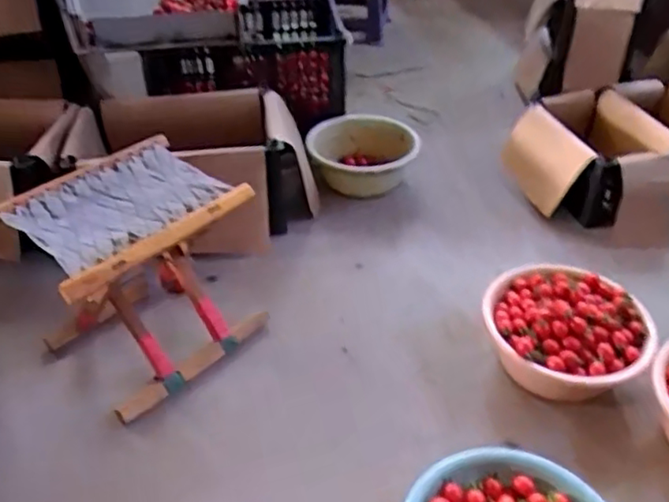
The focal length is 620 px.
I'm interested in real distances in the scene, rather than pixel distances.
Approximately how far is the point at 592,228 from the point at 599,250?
0.055 m

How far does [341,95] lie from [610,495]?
3.406 feet

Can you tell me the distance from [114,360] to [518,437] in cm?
65.2

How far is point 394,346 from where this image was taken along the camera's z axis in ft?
3.540

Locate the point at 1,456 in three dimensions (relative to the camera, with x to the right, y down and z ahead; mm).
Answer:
(-499, 308, 931)

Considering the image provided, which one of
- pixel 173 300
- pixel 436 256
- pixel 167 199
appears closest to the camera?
pixel 167 199

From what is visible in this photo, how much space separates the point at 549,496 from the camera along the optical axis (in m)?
0.757

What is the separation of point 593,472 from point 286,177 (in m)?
0.840

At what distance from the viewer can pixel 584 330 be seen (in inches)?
36.42

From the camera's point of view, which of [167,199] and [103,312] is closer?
[167,199]

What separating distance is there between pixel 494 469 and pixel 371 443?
0.198 m

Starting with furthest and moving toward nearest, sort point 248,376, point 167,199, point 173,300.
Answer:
1. point 173,300
2. point 248,376
3. point 167,199

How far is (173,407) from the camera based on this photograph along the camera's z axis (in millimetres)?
974

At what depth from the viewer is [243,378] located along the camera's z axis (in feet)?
3.336

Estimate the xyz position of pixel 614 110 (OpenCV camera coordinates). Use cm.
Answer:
(64.1, -32.3, 142.4)

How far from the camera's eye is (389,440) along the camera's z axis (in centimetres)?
91.7

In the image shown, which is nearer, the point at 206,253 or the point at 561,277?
the point at 561,277

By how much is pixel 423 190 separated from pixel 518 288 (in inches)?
16.50

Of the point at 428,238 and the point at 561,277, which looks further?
the point at 428,238

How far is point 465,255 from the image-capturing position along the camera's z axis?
50.09 inches

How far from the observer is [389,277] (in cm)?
120.9

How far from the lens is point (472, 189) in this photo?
136.8 centimetres

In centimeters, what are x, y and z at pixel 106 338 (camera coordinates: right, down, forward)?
(-38.6, 14.7, 104.9)
